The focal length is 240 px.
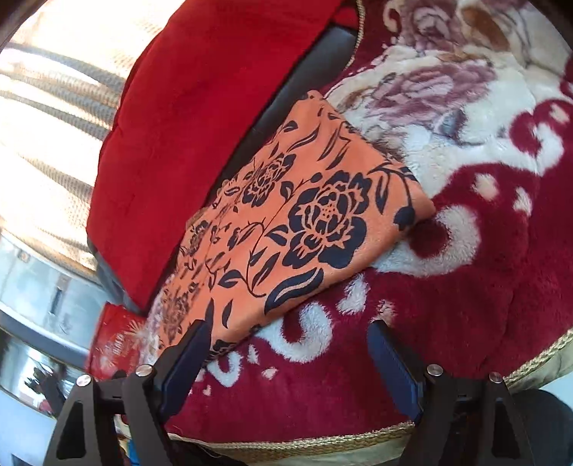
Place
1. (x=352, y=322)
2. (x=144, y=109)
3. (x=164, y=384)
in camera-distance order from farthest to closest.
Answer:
(x=144, y=109) → (x=352, y=322) → (x=164, y=384)

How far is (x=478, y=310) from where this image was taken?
3.00 inches

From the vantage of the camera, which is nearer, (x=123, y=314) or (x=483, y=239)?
(x=483, y=239)

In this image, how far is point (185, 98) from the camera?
444 millimetres

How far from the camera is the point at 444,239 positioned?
0.354 feet

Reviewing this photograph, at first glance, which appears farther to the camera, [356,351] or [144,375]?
[356,351]

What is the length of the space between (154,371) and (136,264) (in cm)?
82.5

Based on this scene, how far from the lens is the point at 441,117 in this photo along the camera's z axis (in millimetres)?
145

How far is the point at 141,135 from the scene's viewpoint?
1.703 ft

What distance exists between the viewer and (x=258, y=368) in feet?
0.541

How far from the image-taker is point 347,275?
0.136 meters

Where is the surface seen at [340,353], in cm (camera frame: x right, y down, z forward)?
(3.2, 7.0, 12.2)

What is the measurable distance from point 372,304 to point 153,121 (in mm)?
629

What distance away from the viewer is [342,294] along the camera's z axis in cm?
14.2

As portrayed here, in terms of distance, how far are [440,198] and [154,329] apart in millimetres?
678

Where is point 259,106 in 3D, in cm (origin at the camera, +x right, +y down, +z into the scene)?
(-5.7, -27.8, 46.1)

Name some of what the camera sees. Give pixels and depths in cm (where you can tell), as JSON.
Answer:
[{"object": "cloth", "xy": [283, 224]}, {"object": "blanket", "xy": [454, 262], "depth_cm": 9.8}]

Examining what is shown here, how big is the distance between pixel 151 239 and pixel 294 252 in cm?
63.6
